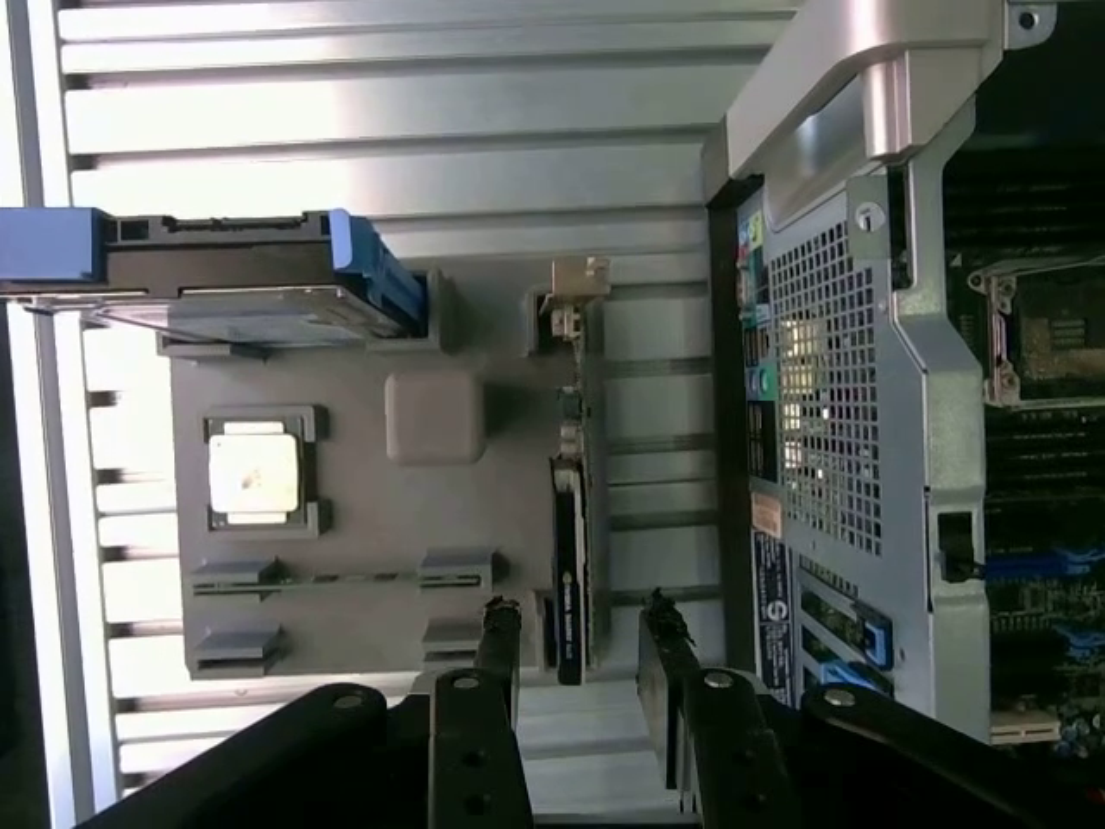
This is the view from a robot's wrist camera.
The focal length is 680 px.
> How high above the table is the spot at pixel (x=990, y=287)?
Its height is 1.7 centimeters.
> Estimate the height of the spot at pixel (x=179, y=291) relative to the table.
Its height is 15.6 centimeters.
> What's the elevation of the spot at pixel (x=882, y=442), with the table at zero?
Its height is 14.3 centimeters.
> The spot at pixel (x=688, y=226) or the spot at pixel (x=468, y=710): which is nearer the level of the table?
It's the spot at pixel (x=688, y=226).
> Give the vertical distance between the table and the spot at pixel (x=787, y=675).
Its height is 1.6 centimeters.
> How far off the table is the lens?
It's 35.1 centimeters up.
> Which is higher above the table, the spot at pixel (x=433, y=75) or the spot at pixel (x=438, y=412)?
It's the spot at pixel (x=438, y=412).
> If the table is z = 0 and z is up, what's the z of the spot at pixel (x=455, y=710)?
It's 25.6 centimeters up.
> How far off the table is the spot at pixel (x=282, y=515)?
It's 2.1 centimeters up.
